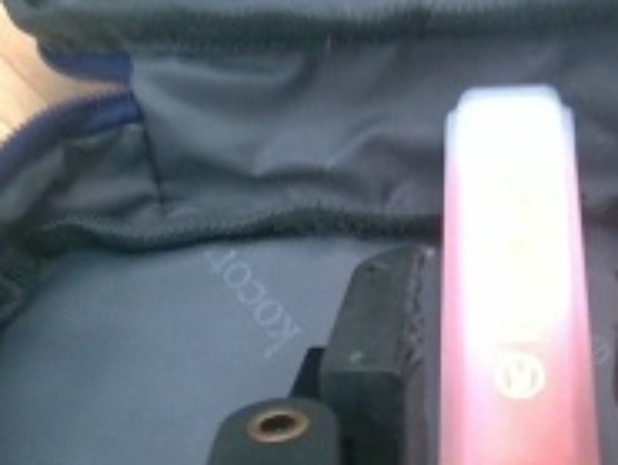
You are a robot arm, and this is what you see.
### Need depth of the point at (462, 192) from the camera. Give it in inches.
4.1 in from the camera.

### Tell me the distance between the camera and the point at (31, 373). Give it in inches.
5.7 in or so.

### Taking 3 in as the threshold, is the point at (58, 175) beyond it from the camera?
yes

### Report the point-to-point distance between the point at (355, 369) and the point at (462, 192). Give it in inches.
Close to 1.6 in.

### distance from the point at (582, 108) to the point at (121, 11)? Give it in inches.
About 3.8 in apart.

### I'd like the distance from the camera to the point at (121, 11). Give it in inches.
I'd say 6.3 in.

